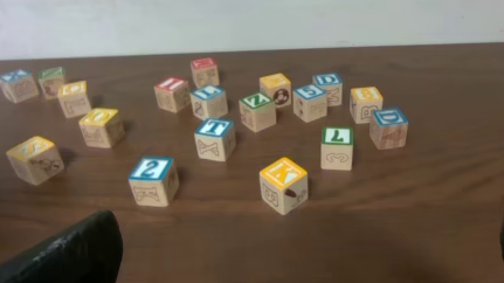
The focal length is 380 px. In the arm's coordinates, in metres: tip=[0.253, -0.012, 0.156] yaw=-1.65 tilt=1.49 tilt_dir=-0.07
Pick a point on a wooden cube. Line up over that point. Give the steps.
Wooden cube: at (35, 159)
Going straight down, the gripper lands: below the image
Error right in the image: about -0.254 m
Error up in the image: about 0.207 m
Image right, in the arm's axes = (cos(yaw), sin(yaw)) = (cos(-1.65), sin(-1.65)) = (-0.079, -0.997)
Image up, in the arm's axes = (-sin(yaw), cos(yaw)) = (0.997, -0.079)
Move = error right * image right + error up * image up = -0.254 * (-0.079, -0.997) + 0.207 * (0.997, -0.079) = (0.226, 0.237) m
Target = tip + move = (0.253, -0.012) + (0.226, 0.237) = (0.479, 0.225) m
Length of the move = sqrt(0.226^2 + 0.237^2) = 0.327 m
Lined up before the move (within 0.02 m)? 0.327 >= 0.02, so no
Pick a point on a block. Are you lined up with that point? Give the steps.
Block: at (284, 192)
Going straight down, the gripper lands: below the image
Error right in the image: about -0.025 m
Error up in the image: about 0.165 m
Image right, in the arm's axes = (cos(yaw), sin(yaw)) = (cos(-1.65), sin(-1.65)) = (-0.079, -0.997)
Image up, in the arm's axes = (-sin(yaw), cos(yaw)) = (0.997, -0.079)
Move = error right * image right + error up * image up = -0.025 * (-0.079, -0.997) + 0.165 * (0.997, -0.079) = (0.166, 0.012) m
Target = tip + move = (0.253, -0.012) + (0.166, 0.012) = (0.419, 0.000) m
Length of the move = sqrt(0.166^2 + 0.012^2) = 0.166 m
Lined up (within 0.02 m)? 0.166 >= 0.02, so no
